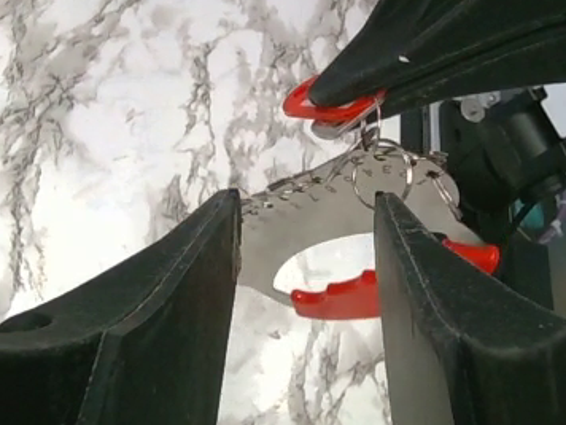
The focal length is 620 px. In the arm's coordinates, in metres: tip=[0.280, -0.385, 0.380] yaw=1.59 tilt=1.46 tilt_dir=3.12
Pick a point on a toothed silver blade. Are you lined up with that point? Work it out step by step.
Toothed silver blade: at (298, 196)
Going straight down, the gripper lands at: (151, 418)
Gap right in the image: about 0.009 m
Gap up in the image: about 0.022 m
Image right, in the arm's axes = (cos(yaw), sin(yaw)) = (cos(1.59), sin(1.59)) = (-0.019, 1.000)
Image up, in the arm's axes = (-sin(yaw), cos(yaw)) = (-1.000, -0.019)
Move = gap right * image right + gap up * image up = 0.009 * (-0.019, 1.000) + 0.022 * (-1.000, -0.019) = (-0.022, 0.009) m
New position = tip + move = (0.280, -0.385) + (-0.022, 0.009) = (0.258, -0.376) m
Distance to move = sqrt((-0.022)^2 + 0.009^2) = 0.024 m
Lined up (within 0.02 m)? 0.024 >= 0.02, so no
